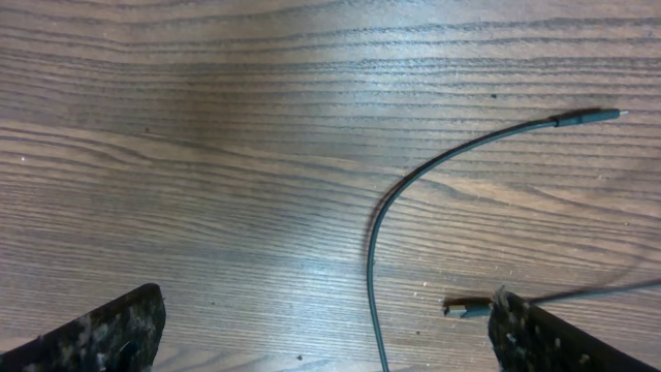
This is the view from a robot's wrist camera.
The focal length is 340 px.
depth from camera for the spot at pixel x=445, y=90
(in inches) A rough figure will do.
8 in
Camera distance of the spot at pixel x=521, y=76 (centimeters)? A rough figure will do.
20 cm
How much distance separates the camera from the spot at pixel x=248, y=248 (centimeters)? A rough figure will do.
23 cm
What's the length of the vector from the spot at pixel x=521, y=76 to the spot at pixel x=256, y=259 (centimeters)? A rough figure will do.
20 cm
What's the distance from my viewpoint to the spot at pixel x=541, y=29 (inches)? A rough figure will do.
8 in
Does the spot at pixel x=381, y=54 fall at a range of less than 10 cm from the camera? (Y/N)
N
